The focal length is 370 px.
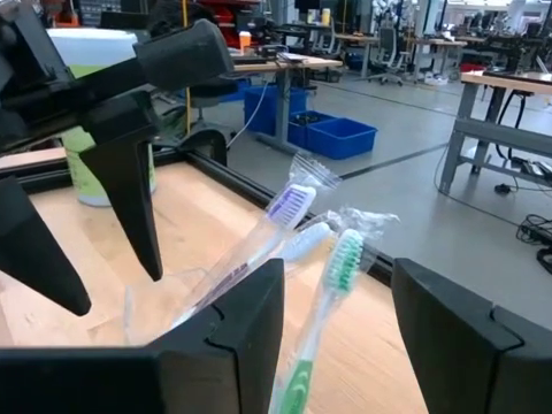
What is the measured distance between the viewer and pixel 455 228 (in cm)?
219.1

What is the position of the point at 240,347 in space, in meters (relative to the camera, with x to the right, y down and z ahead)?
(-0.006, 0.023, 0.060)

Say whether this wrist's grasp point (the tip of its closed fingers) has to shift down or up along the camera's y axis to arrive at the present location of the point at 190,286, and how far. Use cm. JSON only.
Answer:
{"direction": "down", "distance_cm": 6.0}

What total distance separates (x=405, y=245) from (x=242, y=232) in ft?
5.670

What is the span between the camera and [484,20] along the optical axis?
16.516ft

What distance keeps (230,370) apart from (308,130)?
3.174 m

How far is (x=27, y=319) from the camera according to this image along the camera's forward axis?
33.2 cm

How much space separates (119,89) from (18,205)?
0.248 feet

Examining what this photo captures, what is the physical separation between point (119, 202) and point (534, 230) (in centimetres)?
252.0

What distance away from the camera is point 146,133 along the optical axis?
0.515ft

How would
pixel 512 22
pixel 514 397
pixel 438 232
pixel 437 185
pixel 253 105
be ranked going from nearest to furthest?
pixel 514 397, pixel 438 232, pixel 437 185, pixel 253 105, pixel 512 22

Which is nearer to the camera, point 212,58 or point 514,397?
point 514,397

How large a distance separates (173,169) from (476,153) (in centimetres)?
258.1

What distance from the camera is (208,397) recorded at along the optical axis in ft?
0.155

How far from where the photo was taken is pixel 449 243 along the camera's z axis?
6.664ft

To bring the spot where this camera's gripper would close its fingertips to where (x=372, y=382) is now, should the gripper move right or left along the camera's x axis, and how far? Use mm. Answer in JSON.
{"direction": "right", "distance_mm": 56}

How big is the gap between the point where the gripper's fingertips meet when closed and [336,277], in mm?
58

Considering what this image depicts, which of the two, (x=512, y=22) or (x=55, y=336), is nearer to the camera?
(x=55, y=336)

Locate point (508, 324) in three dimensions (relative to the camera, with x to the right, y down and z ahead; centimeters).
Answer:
(4.1, 2.1, 6.2)

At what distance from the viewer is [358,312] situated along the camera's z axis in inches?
13.66

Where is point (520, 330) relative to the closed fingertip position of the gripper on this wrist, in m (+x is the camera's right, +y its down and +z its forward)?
(0.023, 0.002, -0.048)

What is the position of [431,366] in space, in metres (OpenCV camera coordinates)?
(0.034, 0.035, 0.078)

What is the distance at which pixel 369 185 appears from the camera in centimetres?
268.8

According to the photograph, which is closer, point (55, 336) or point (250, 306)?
point (250, 306)

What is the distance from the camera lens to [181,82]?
14.7 cm

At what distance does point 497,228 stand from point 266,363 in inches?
99.63

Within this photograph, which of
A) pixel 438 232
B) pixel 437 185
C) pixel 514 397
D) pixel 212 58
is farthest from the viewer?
pixel 437 185
